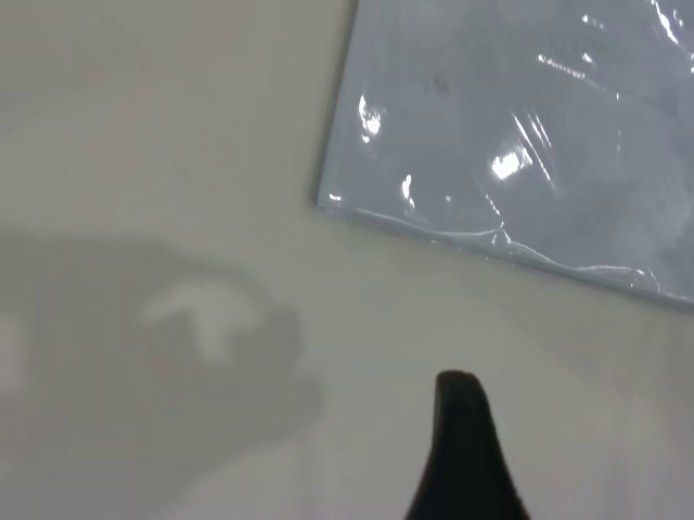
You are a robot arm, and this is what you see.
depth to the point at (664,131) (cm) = 41.2
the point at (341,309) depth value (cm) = 34.1
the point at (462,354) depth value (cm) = 36.4
